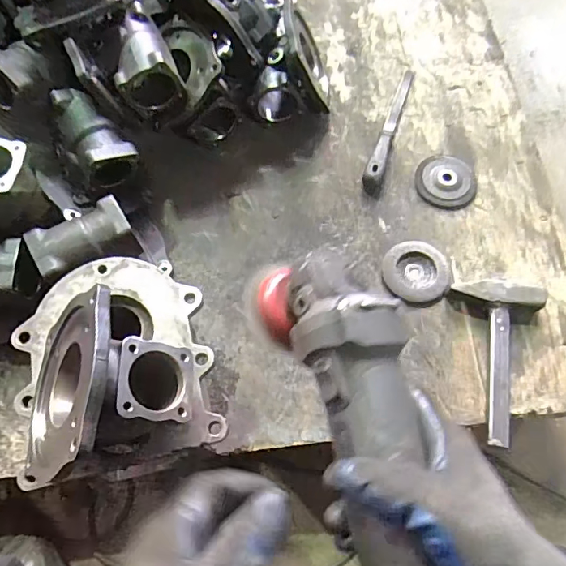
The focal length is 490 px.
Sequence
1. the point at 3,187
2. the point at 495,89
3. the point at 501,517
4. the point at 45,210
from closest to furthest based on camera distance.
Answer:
the point at 501,517
the point at 3,187
the point at 45,210
the point at 495,89

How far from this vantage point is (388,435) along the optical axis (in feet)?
0.989

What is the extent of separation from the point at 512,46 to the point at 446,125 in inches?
19.52

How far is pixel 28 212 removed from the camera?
2.206ft

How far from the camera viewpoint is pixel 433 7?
3.199 feet

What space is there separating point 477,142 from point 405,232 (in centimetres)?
22.2

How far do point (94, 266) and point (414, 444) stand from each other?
40.9 centimetres

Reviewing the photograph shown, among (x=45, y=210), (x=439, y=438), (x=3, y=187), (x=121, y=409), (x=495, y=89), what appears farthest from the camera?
(x=495, y=89)

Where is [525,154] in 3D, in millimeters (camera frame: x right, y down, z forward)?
(411, -218, 830)

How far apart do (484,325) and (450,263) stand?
0.348 feet

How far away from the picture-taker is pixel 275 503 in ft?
0.909

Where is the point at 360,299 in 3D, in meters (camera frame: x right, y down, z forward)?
(0.051, 0.011, 0.319)

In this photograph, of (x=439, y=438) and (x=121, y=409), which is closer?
(x=439, y=438)

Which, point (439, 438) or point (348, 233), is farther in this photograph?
point (348, 233)

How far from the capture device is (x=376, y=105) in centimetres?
86.5

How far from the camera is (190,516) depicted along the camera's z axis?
289 millimetres

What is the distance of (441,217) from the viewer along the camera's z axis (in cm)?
77.6

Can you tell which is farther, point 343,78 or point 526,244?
point 343,78

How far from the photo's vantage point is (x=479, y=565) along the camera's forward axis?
25.1 cm

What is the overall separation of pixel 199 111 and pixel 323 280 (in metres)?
0.473

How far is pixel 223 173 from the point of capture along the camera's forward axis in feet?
2.871

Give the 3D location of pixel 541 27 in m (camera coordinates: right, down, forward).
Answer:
(0.630, -0.622, 1.192)

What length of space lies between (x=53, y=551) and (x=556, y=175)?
3.645ft
